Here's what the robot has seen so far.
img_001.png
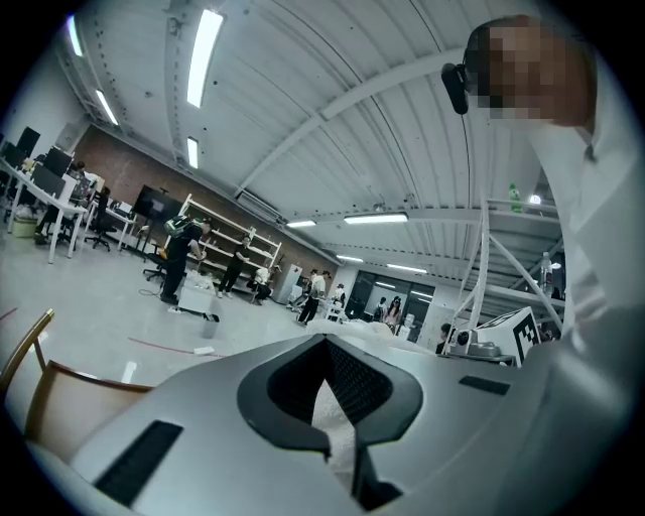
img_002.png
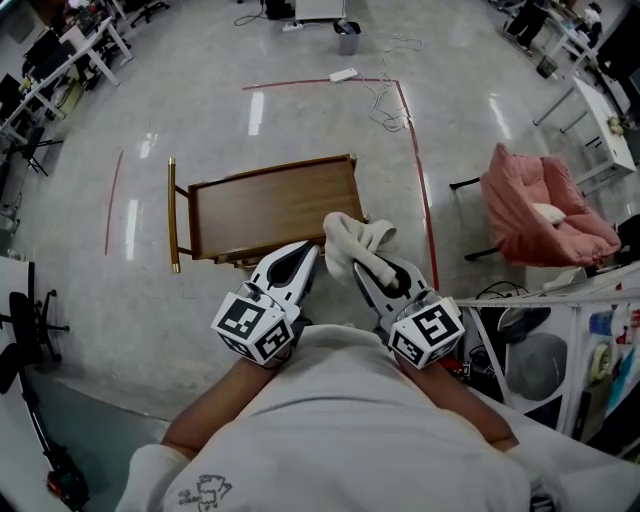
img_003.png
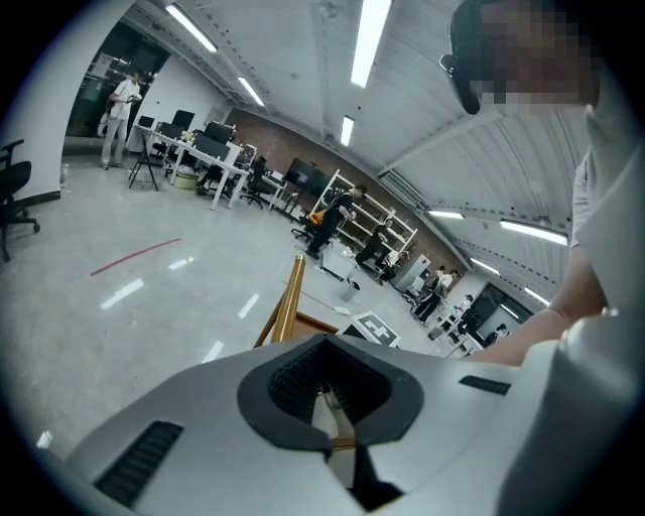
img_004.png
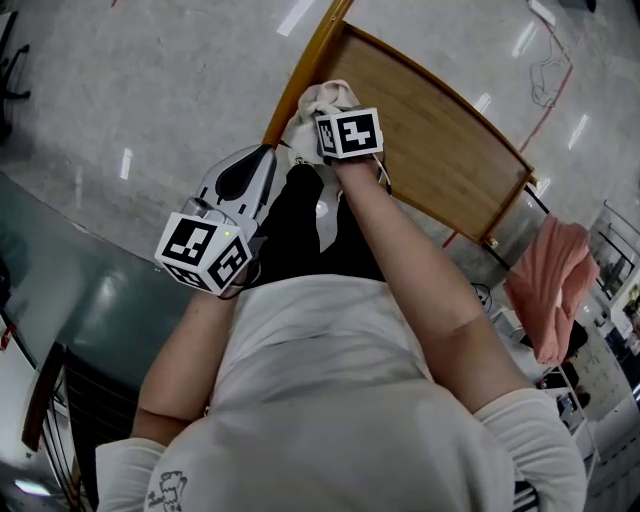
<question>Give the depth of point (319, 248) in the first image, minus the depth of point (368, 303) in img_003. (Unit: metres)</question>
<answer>3.19 meters</answer>
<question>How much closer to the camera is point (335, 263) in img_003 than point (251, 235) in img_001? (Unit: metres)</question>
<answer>1.57 meters</answer>
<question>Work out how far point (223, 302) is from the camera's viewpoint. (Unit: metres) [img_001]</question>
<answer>2.93 meters</answer>
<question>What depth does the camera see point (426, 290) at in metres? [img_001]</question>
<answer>4.30 meters</answer>
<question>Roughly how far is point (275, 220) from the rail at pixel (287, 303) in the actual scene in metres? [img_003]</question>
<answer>3.71 meters</answer>
